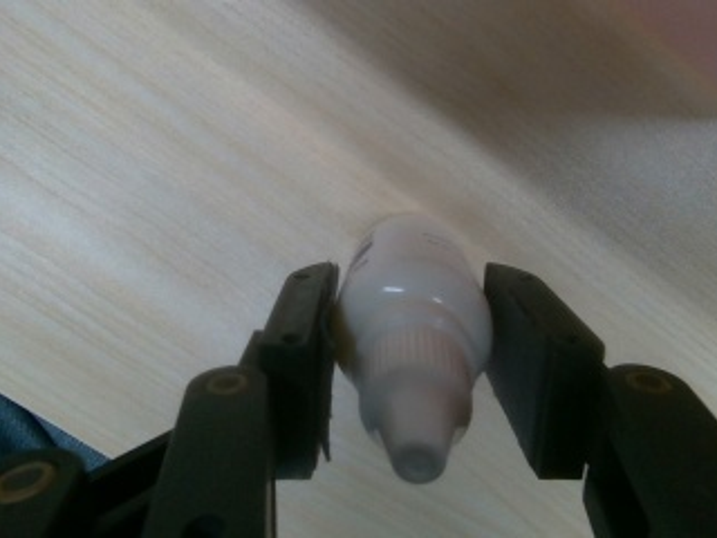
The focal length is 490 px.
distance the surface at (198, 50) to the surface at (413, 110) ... 0.058 m
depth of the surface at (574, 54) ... 0.121 m
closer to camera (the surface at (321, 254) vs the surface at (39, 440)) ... the surface at (321, 254)
